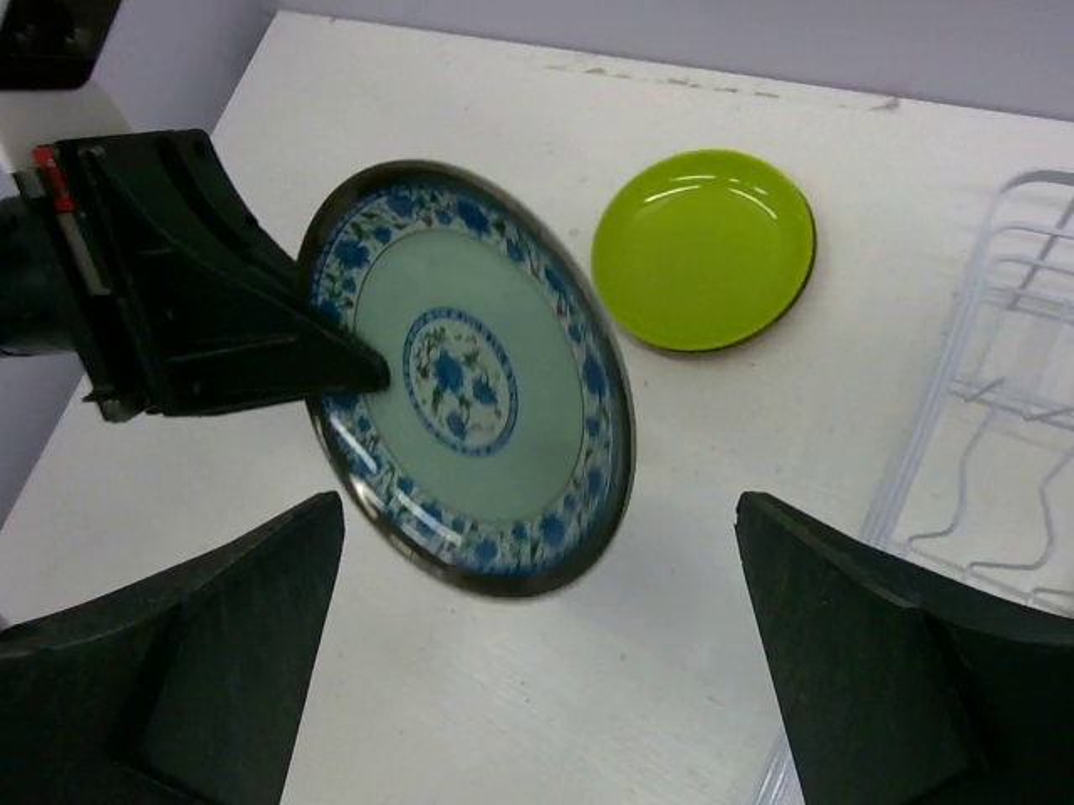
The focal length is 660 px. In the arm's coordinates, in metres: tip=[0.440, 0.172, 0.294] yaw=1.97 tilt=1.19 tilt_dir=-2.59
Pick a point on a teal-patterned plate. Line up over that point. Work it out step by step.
Teal-patterned plate: at (490, 462)
Spot straight below the gripper: (709, 582)
Error right in the image: about -0.055 m
Error up in the image: about 0.037 m
Image right, in the arm's axes = (cos(yaw), sin(yaw)) = (cos(1.97), sin(1.97)) = (-0.389, 0.921)
Image up, in the arm's axes = (-sin(yaw), cos(yaw)) = (-0.921, -0.389)
Move = error right * image right + error up * image up = -0.055 * (-0.389, 0.921) + 0.037 * (-0.921, -0.389) = (-0.013, -0.065) m
Target = tip + move = (0.440, 0.172) + (-0.013, -0.065) = (0.427, 0.107) m
Length of the move = sqrt((-0.013)^2 + (-0.065)^2) = 0.066 m
Already lined up (within 0.02 m)? 0.066 >= 0.02, so no
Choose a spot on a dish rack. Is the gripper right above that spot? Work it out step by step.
Dish rack: at (975, 502)
Spot straight below the gripper: (709, 582)
Error right in the image: about 0.156 m
Error up in the image: about 0.041 m
Image right, in the arm's axes = (cos(yaw), sin(yaw)) = (cos(1.97), sin(1.97)) = (-0.389, 0.921)
Image up, in the arm's axes = (-sin(yaw), cos(yaw)) = (-0.921, -0.389)
Move = error right * image right + error up * image up = 0.156 * (-0.389, 0.921) + 0.041 * (-0.921, -0.389) = (-0.098, 0.128) m
Target = tip + move = (0.440, 0.172) + (-0.098, 0.128) = (0.342, 0.300) m
Length of the move = sqrt((-0.098)^2 + 0.128^2) = 0.161 m
Lined up (within 0.02 m)? 0.161 >= 0.02, so no
